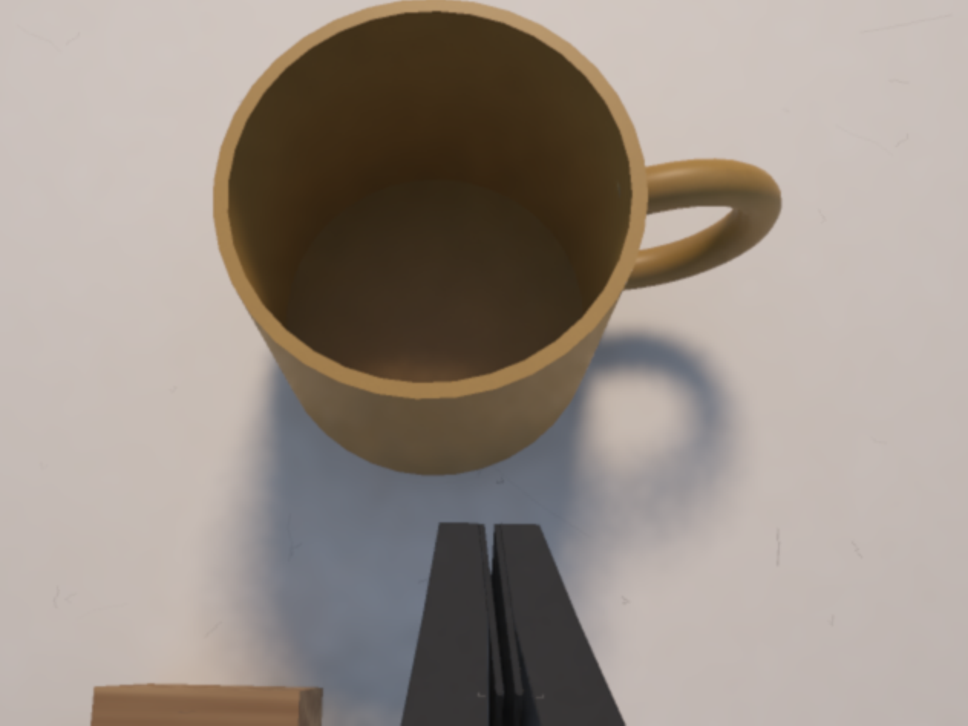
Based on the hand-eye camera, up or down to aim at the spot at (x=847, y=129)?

up

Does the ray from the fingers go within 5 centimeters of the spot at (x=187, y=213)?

no

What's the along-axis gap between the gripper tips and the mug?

approx. 18.2 centimeters

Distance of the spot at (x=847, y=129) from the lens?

approx. 30.3 centimeters

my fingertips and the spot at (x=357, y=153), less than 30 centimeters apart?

yes

